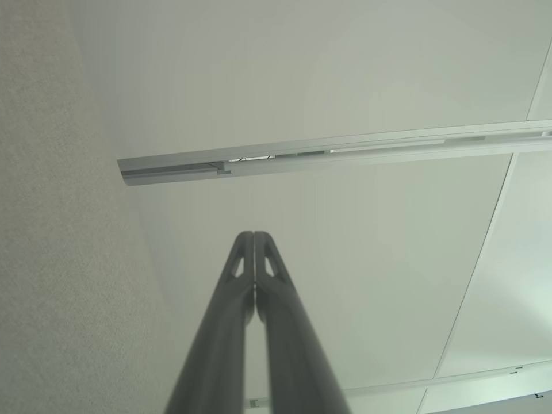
Q: How far back from the lens is the pale rail at (349, 149)?
A: 0.573 m
Q: Estimate depth: the point at (548, 253).
A: 0.741 m
Q: So is the point at (157, 388) further from the camera than 0.17 m, would you say?
A: yes
Q: How far is the point at (76, 198) from where the picture was taken?
A: 0.250 m
Q: Let me know the depth of the point at (295, 98).
A: 0.500 m
